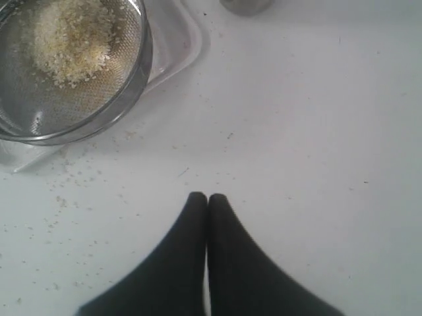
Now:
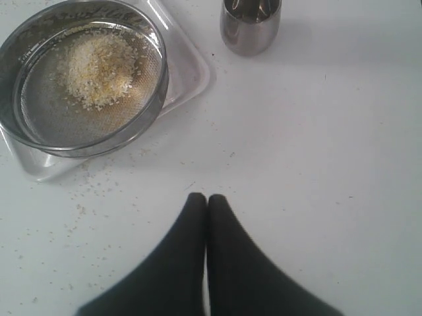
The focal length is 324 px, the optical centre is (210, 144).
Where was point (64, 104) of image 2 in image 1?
[33, 80]
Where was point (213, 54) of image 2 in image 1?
[205, 14]
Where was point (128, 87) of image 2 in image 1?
[106, 59]
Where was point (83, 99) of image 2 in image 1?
[54, 74]
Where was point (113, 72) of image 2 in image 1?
[86, 41]
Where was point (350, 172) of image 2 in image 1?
[364, 154]
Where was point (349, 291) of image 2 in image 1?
[359, 286]
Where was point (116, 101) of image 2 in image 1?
[92, 75]
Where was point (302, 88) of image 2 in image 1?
[311, 53]
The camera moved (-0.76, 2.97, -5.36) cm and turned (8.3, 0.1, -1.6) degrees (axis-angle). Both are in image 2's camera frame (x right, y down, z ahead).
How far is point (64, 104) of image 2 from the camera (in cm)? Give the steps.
In image 1: (33, 80)
Lens distortion: small
With the camera's turn undone = (33, 80) rotated by (-8.3, -0.1, 1.6) degrees = (37, 123)
Parallax in x = 37 - 64 = -27 px
Pixels from centre = 37 - 210 = -173 px
Depth = (focal length × move right - pixels from centre × move ahead) / parallax = (324 × (-0.76) - (-173) × (-5.36)) / (-27) = (-246.24 - 927.28) / (-27) = -1173.52 / (-27) = 43.5 cm
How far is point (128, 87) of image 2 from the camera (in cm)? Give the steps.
In image 1: (106, 59)
Lens distortion: small
With the camera's turn undone = (106, 59) rotated by (-8.3, -0.1, 1.6) degrees = (110, 105)
Parallax in x = 110 - 128 = -18 px
Pixels from centre = 110 - 210 = -100 px
Depth = (focal length × move right - pixels from centre × move ahead) / parallax = (324 × (-0.76) - (-100) × (-5.36)) / (-18) = (-246.24 - 536) / (-18) = -782.24 / (-18) = 43.5 cm
